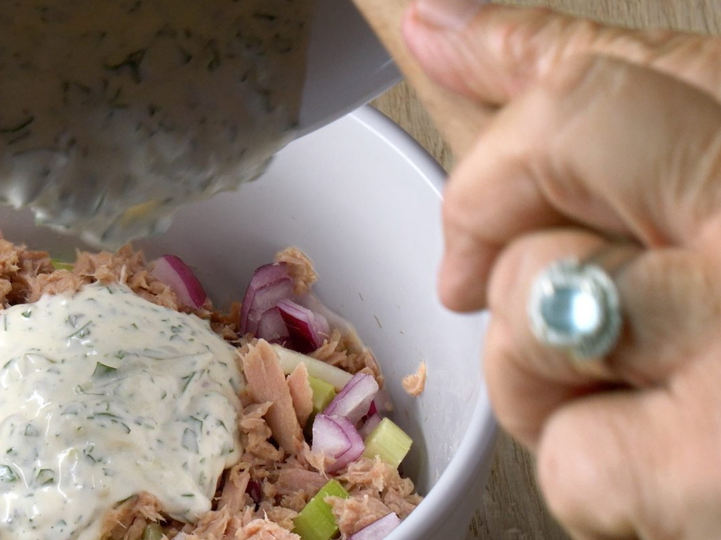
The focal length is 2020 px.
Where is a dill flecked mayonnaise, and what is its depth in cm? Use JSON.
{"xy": [74, 424], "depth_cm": 53.4}
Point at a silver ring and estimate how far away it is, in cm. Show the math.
Position in the image: (576, 310)
Opposite edges: (551, 264), (602, 357)
Apparent span = √((602 - 551)² + (357 - 264)²) = 106 px
True span ≈ 1.8 cm
Distance = focal length × true span / apparent span = 2020 × 1.8 / 106 = 34.3 cm
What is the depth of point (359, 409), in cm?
56.1
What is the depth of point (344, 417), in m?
0.557
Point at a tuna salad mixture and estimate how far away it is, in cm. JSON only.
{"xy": [92, 446], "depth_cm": 53.2}
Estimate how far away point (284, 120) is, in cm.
50.3
